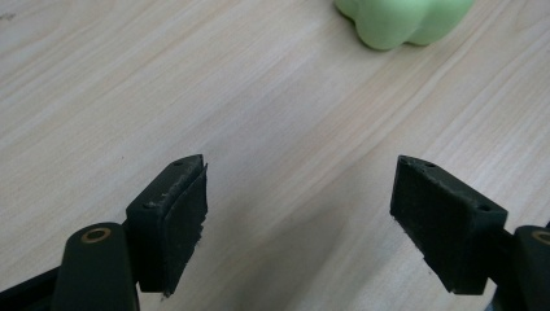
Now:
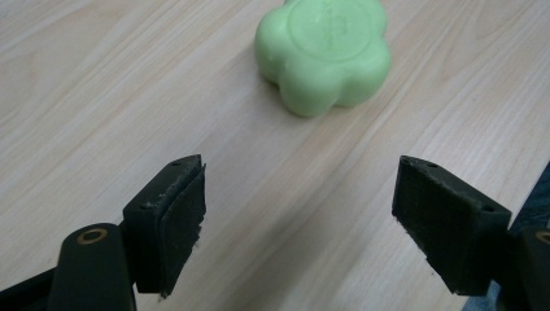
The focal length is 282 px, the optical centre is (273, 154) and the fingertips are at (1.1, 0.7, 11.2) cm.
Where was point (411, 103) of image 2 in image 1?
[482, 50]
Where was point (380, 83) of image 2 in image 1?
[463, 14]
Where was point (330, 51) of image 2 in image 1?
out of view
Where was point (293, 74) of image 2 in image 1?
out of view
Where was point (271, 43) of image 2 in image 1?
out of view
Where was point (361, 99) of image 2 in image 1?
[439, 32]
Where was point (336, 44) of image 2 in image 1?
out of view
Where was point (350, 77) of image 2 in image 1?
[437, 2]
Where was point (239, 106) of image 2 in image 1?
[311, 37]
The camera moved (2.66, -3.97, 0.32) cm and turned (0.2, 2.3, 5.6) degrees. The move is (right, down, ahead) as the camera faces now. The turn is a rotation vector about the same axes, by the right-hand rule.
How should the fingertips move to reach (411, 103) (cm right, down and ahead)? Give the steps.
Same point in image 1: (482, 50)
Lens distortion: small
With the camera's turn undone = (482, 50) rotated by (-0.2, -2.3, -5.6) degrees = (454, 35)
Parallax in y = 35 − 103 = -68 px
Pixels from centre = 35 − 154 = -119 px
Depth = (focal length × move down − pixels from centre × move ahead) ÷ parallax = (282 × (-3.97) − (-119) × 0.32) ÷ (-68) = (-1119.54 − (-38.08)) ÷ (-68) = -1081.46 ÷ (-68) = 15.9 cm
Right of the camera ≈ 7.9 cm
Down from the camera ≈ -3.0 cm
Offset = (right, down, depth) − fingertips = (7.9, -3.0, 15.9) − (1.1, 0.7, 11.2) = (6.8, -3.7, 4.7) cm
Is that point where the fingertips would close? no
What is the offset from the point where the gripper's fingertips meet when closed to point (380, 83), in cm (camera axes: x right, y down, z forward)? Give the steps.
Same point in image 1: (463, 14)
Lens distortion: small
With the camera's turn undone = (463, 14) rotated by (-0.2, -2.3, -5.6) degrees = (433, 2)
Parallax in y = 2 − 83 = -81 px
Pixels from centre = 2 − 154 = -152 px
Depth = (focal length × move down − pixels from centre × move ahead) ÷ parallax = (282 × (-3.97) − (-152) × 0.32) ÷ (-81) = (-1119.54 − (-48.64)) ÷ (-81) = -1070.9 ÷ (-81) = 13.2 cm
Right of the camera = (x − centre x) × depth ÷ focal length = (380 − 273) × 13.2 ÷ 282 = 5.0 cm
Down from the camera = (y − centre y) × depth ÷ focal length = (83 − 154) × 13.2 ÷ 282 = -3.3 cm
Offset = (right, down, depth) − fingertips = (5.0, -3.3, 13.2) − (1.1, 0.7, 11.2) = (3.9, -4.0, 2.0) cm
Is that point where the fingertips would close? no
